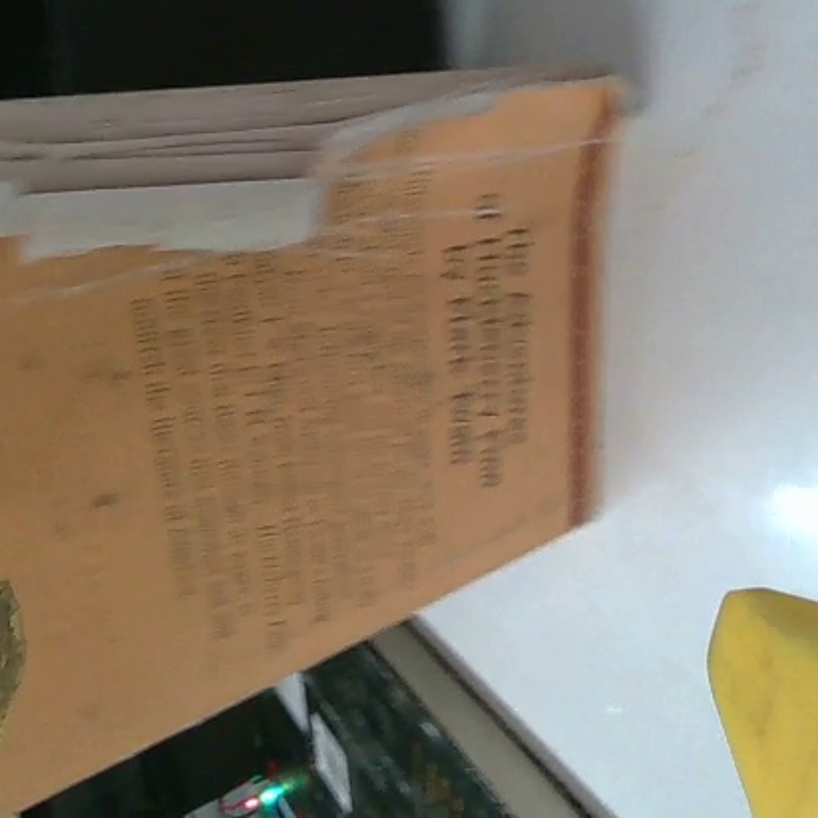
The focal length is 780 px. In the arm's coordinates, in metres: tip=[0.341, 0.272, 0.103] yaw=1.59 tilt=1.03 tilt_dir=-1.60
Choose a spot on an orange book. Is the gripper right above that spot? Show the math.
Orange book: pixel (319, 381)
Where the gripper would land: (802, 430)
Gap right in the picture ≈ -0.048 m
Gap up in the picture ≈ 0.006 m
Picture right, in the arm's axes = (cos(yaw), sin(yaw)) = (cos(1.59), sin(1.59)) = (-0.019, 1.000)
Picture up, in the arm's axes = (-sin(yaw), cos(yaw)) = (-1.000, -0.019)
Move = gap right × picture right + gap up × picture up = -0.048 × (-0.019, 1.000) + 0.006 × (-1.000, -0.019) = (-0.005, -0.048) m
New position = tip + move = (0.341, 0.272) + (-0.005, -0.048) = (0.336, 0.224) m
Distance to move = √((-0.005)² + (-0.048)²) = 0.048 m
Lined up (within 0.02 m)? 0.048 ≥ 0.02, so no
